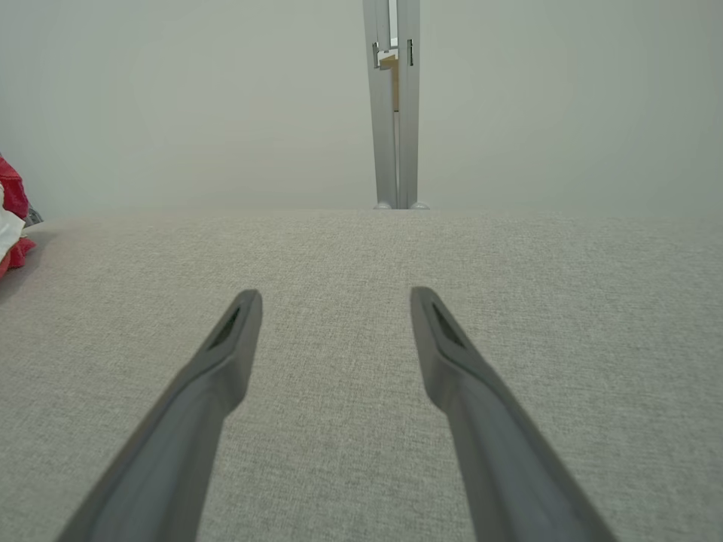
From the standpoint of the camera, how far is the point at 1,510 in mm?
160

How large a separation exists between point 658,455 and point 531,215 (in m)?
0.24

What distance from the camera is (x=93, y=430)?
19.0cm

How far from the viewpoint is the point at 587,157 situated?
1.946 ft

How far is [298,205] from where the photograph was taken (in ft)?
2.43

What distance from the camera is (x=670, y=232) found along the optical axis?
31.7cm

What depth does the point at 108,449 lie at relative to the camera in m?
0.18

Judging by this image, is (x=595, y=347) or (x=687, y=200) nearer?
(x=595, y=347)

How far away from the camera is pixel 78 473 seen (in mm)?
171

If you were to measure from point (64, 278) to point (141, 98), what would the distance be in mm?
515

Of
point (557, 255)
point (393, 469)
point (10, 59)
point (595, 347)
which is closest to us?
point (393, 469)

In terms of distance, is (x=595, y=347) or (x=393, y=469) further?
(x=595, y=347)

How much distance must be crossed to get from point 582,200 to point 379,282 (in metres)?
0.50

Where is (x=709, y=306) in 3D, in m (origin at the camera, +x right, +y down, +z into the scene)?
(0.210, 0.022, 0.241)

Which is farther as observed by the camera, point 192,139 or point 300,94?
point 192,139

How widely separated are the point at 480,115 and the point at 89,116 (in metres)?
0.78

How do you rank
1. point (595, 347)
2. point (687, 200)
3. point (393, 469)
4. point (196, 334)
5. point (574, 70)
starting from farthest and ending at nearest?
1. point (687, 200)
2. point (574, 70)
3. point (196, 334)
4. point (595, 347)
5. point (393, 469)

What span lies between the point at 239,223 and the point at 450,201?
1.338ft

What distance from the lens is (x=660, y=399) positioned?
189 millimetres

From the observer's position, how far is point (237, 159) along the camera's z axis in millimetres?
713

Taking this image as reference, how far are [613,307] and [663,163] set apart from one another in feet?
1.55

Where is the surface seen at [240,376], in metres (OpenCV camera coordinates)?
(-0.028, 0.024, 0.084)

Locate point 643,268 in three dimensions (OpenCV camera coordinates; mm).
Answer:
(195, -2, 276)
